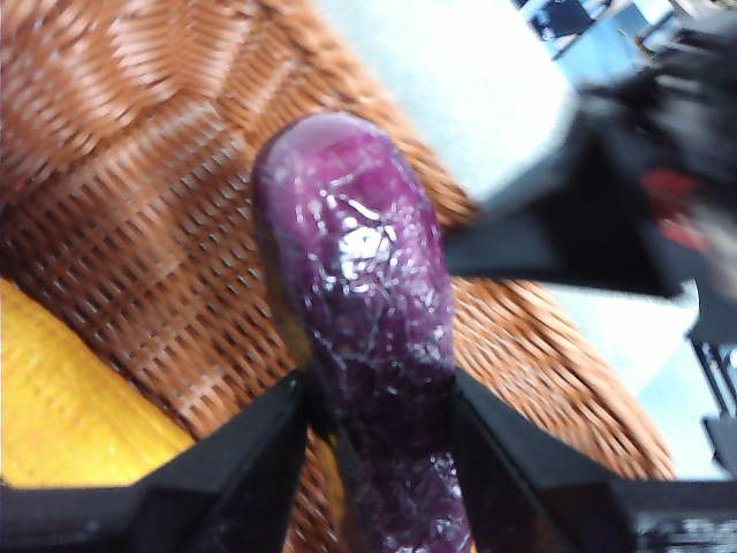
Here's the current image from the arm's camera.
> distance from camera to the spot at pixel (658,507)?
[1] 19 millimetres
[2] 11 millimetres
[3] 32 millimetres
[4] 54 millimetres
[4] 54 millimetres
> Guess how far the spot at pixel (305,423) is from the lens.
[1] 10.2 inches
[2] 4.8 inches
[2] 4.8 inches
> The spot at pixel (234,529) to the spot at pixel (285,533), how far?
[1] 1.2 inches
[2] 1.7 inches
[1] 1.2 inches
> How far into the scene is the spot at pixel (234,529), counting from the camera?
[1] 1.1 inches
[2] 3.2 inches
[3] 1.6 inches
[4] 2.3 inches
[2] 3.2 inches
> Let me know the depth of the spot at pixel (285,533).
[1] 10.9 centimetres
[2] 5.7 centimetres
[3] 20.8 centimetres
[1] 10.9 centimetres
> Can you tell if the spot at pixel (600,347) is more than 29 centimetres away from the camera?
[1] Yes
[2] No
[1] Yes
